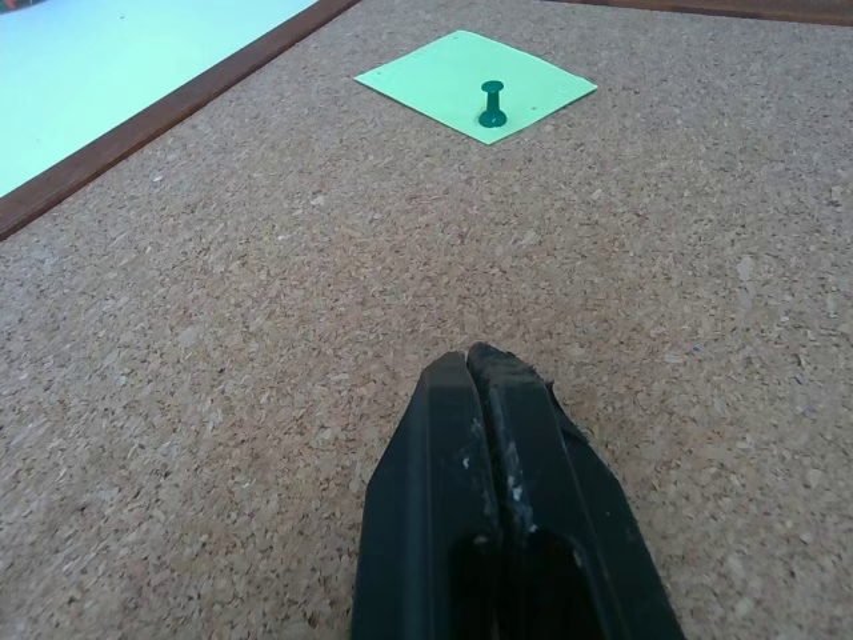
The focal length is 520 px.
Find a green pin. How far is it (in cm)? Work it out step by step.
Position in the image: (492, 108)
Edges: (493, 80), (493, 127)
Span in pixels = 127 - 80 = 47 px
Actual span ~ 1.5 cm
Distance from the camera = focal length * actual span / span in pixels = 520 * 1.5 / 47 = 16.6 cm
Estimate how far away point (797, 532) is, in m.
0.08
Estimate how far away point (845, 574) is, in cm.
7.8
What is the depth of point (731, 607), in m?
0.08
